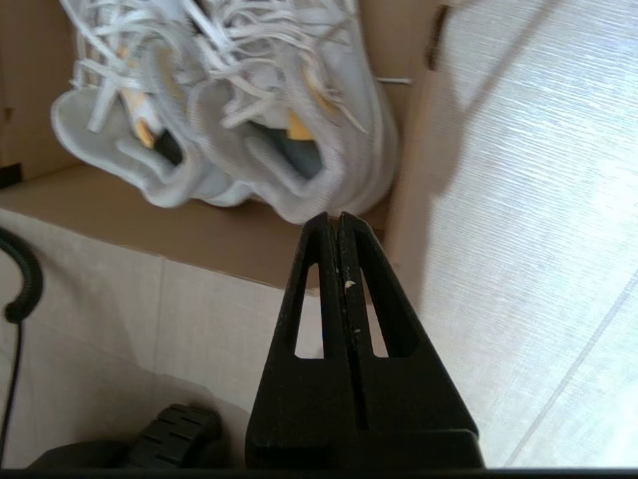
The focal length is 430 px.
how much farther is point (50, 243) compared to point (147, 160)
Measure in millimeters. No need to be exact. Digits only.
174
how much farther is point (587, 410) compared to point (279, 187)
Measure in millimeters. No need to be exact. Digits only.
99
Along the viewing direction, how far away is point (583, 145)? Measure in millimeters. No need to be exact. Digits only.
289
